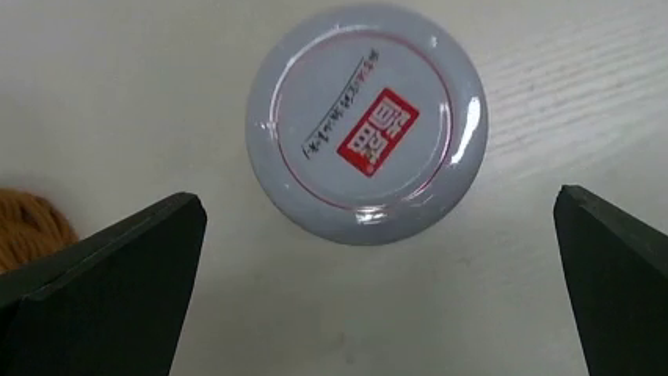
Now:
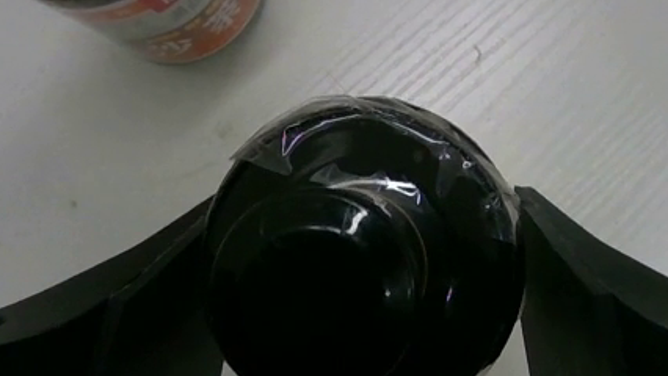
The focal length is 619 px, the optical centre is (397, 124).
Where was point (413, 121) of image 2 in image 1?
moved
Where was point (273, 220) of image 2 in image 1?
moved
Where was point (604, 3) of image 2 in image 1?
out of view
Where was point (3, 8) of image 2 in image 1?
[522, 294]
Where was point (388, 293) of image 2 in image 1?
moved
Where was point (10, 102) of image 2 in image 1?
out of view
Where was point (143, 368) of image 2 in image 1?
on the gripper
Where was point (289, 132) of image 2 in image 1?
moved
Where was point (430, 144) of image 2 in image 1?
moved
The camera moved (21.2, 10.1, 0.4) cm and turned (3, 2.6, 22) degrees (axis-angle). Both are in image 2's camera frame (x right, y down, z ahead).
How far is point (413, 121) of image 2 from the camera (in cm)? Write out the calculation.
In image 1: it moved, so can't triangulate
Estimated depth ≈ 10.9 cm
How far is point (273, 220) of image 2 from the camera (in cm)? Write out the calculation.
In image 1: it moved, so can't triangulate
Estimated depth ≈ 9.1 cm
